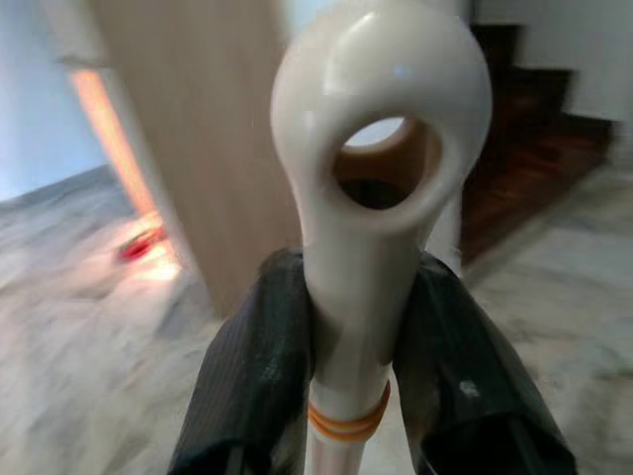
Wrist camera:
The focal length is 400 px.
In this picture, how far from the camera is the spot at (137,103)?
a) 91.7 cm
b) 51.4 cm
a) 91.7 cm
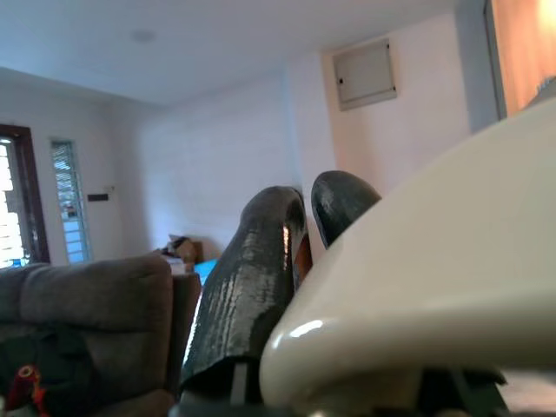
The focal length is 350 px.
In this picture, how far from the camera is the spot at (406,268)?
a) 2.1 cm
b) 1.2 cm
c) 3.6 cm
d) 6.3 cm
d) 6.3 cm
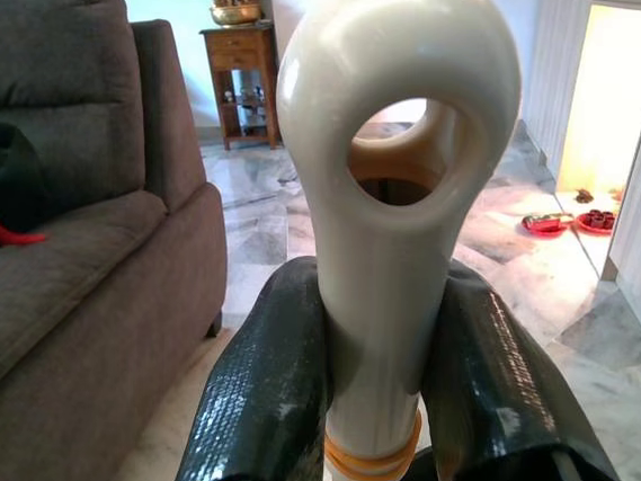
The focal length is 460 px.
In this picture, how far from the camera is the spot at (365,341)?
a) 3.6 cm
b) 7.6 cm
b) 7.6 cm
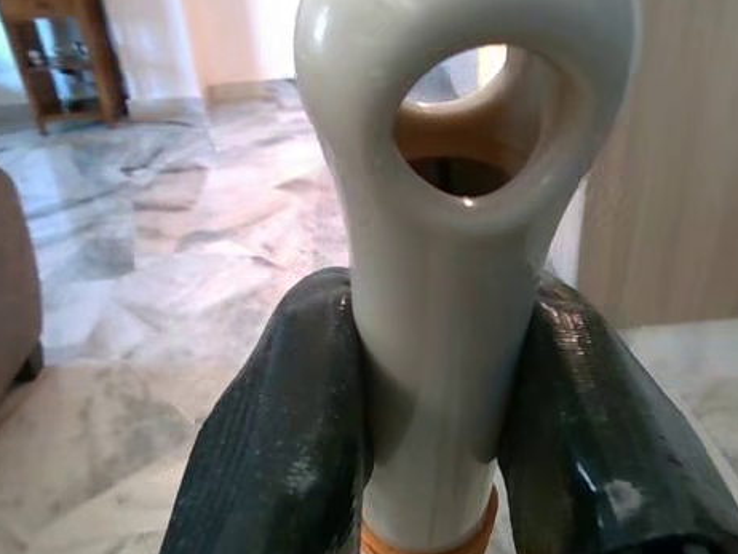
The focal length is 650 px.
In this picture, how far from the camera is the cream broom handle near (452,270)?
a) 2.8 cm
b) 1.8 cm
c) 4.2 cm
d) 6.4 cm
d) 6.4 cm
